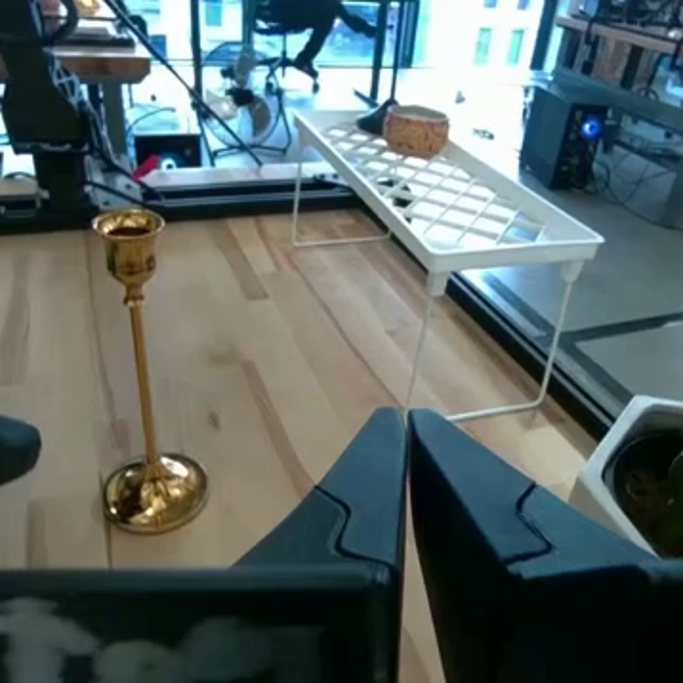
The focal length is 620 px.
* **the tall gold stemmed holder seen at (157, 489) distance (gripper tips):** 32.0 centimeters
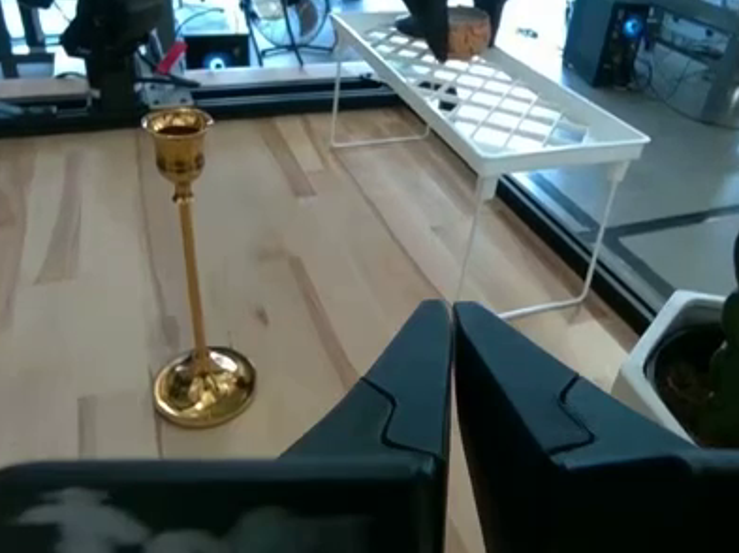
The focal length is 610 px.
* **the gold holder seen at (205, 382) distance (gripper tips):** 32.1 centimeters
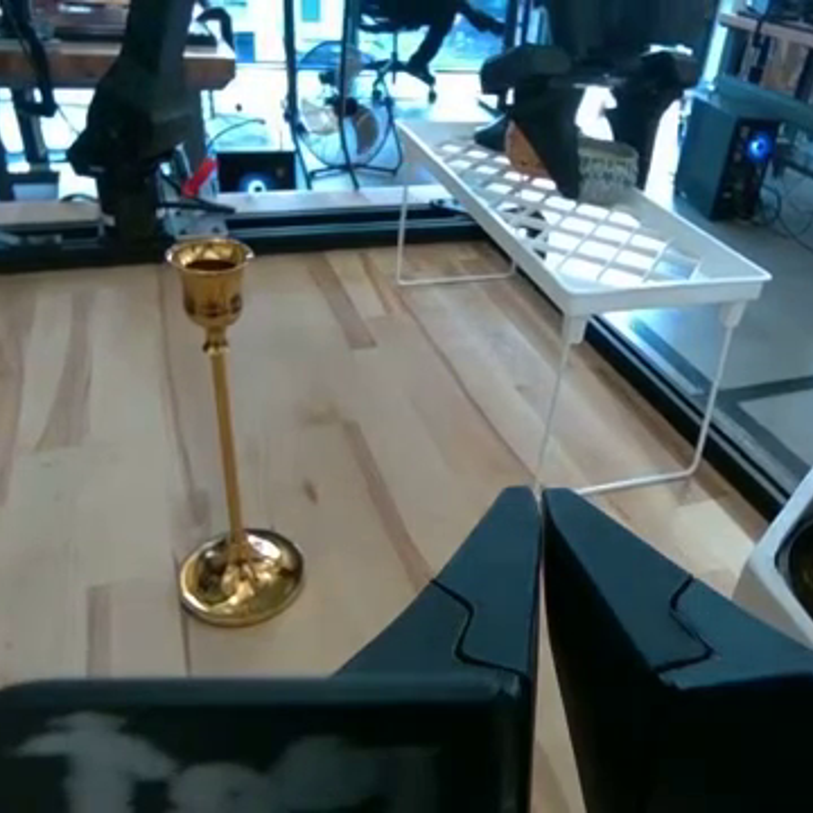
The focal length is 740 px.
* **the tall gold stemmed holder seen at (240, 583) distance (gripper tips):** 31.5 centimeters
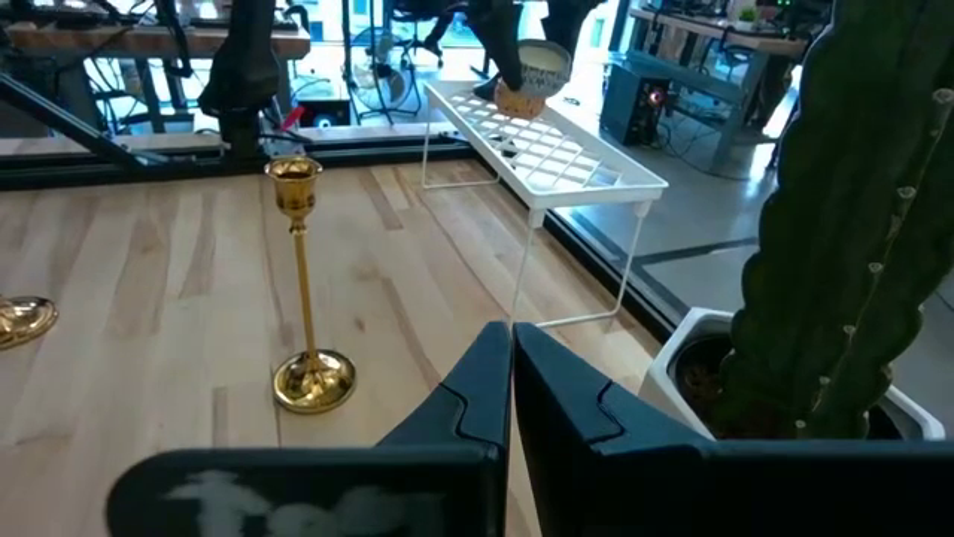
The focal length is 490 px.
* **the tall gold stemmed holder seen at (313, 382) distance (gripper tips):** 31.6 centimeters
